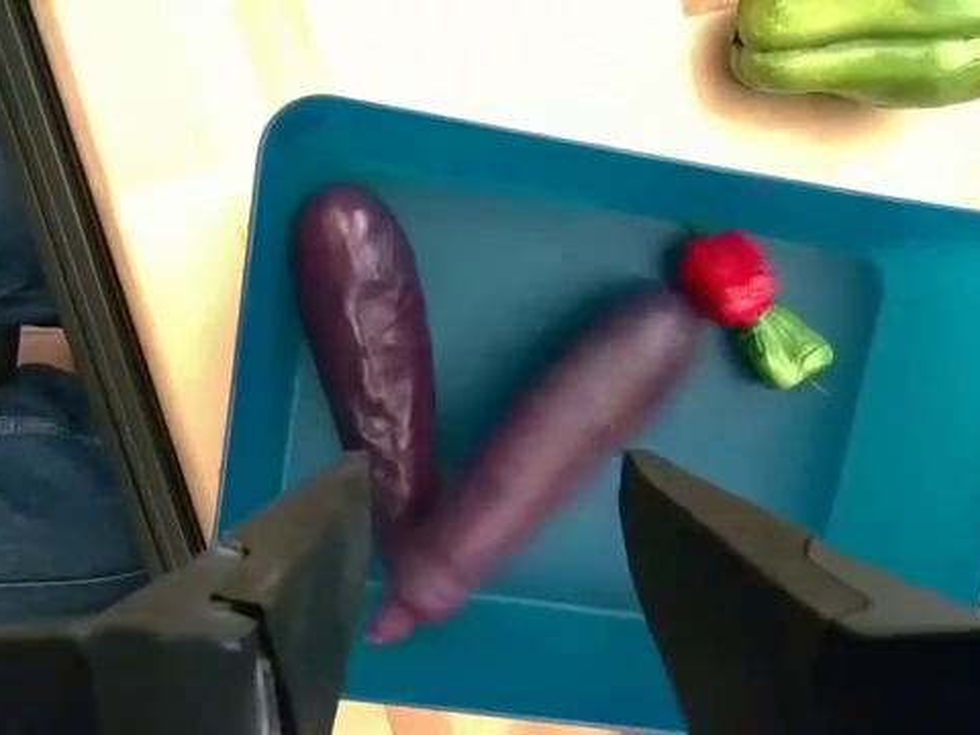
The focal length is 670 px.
Query: What two moves in the plane at right angles to the fingers would put the TCP in line with the flat teal-blue plastic tray at (x=938, y=509), in millimetres? Use a full sentence.
Result: The in-plane displacement between the gripper axis and the flat teal-blue plastic tray at (x=938, y=509) amounts to 170 mm right and 78 mm down.
Query: In the direction the gripper is pointing, how far off is the flat teal-blue plastic tray at (x=938, y=509), in millimetres? Use a full sentence.
Result: Along where the gripper points, the separation between its tips and the flat teal-blue plastic tray at (x=938, y=509) is 114 mm.
